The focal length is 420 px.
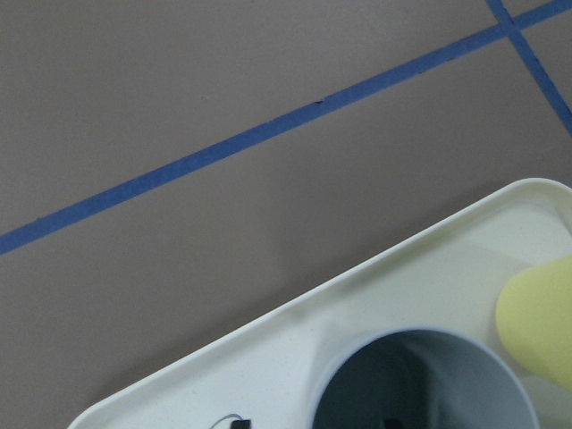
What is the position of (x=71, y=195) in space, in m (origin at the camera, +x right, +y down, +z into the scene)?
(-0.117, -0.012, 0.227)

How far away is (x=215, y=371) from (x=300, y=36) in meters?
0.199

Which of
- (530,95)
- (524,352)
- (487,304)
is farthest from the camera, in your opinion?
(530,95)

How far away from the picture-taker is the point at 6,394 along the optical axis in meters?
0.205

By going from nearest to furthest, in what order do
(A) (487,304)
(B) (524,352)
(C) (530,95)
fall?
(B) (524,352) → (A) (487,304) → (C) (530,95)

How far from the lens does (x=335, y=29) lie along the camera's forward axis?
0.839ft

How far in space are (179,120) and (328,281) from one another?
0.124 meters

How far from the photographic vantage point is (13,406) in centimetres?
20.4

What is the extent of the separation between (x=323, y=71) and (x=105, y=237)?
15.7 cm

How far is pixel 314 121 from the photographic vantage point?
0.243 metres

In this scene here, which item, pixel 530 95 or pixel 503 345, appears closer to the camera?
pixel 503 345

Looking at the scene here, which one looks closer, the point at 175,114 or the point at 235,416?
the point at 235,416

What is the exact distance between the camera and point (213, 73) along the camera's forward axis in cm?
24.5

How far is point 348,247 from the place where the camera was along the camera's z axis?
230 millimetres

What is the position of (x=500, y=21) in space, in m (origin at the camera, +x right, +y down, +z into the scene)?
(0.136, -0.125, 0.264)

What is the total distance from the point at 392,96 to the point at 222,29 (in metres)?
0.110

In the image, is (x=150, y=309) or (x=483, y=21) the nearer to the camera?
(x=150, y=309)

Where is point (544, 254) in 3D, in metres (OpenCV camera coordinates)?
(0.146, 0.021, 0.234)

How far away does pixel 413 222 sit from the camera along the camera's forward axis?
23.5cm

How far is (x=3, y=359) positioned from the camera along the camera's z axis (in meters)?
0.208

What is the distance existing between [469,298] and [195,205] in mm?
159

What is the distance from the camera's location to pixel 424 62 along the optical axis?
0.836 ft

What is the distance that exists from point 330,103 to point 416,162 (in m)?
0.061
